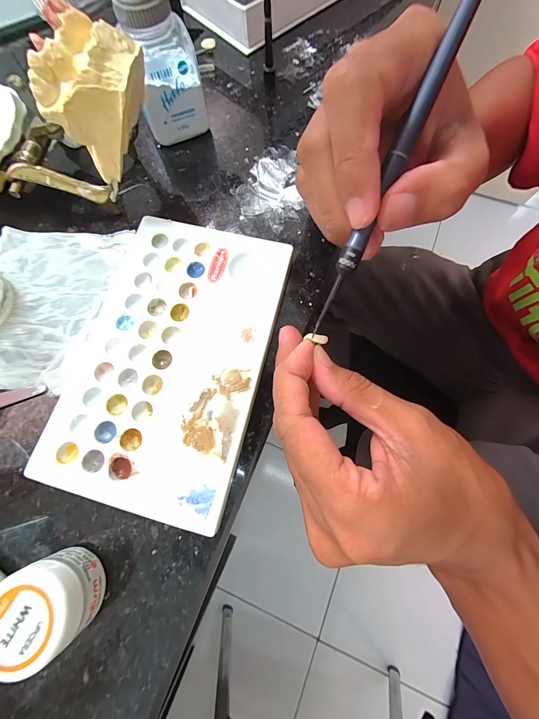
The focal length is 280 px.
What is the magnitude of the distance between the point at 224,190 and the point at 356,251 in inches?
4.71

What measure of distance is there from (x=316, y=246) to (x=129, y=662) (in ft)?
0.736

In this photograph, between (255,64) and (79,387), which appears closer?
(79,387)

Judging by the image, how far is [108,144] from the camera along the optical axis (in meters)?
0.140

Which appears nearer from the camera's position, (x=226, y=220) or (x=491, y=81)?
(x=226, y=220)

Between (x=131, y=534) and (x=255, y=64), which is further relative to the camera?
(x=255, y=64)

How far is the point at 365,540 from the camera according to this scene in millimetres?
92

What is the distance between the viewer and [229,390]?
0.462 feet

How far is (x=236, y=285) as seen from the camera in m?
0.159

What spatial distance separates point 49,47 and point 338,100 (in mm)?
119

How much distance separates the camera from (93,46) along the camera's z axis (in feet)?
0.379

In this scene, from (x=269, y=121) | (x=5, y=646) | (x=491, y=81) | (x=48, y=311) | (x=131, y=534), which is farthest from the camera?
(x=491, y=81)

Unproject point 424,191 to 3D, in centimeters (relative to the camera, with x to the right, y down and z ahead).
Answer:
(5.9, -6.4, 10.7)

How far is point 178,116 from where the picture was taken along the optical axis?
0.613 ft

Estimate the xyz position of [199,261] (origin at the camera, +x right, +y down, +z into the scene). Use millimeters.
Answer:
(-41, -57, 164)

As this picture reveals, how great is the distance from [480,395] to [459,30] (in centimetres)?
38.2

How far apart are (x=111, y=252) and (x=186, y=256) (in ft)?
0.176

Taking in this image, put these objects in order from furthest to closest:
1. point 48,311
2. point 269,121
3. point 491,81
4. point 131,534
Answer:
point 491,81 → point 269,121 → point 48,311 → point 131,534

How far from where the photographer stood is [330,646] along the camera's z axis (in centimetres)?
73.5

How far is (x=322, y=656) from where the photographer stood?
2.395 ft

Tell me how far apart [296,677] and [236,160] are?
3.540 ft

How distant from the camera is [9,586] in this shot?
0.342ft

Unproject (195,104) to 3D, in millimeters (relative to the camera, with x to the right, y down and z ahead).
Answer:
(-49, -168, 186)
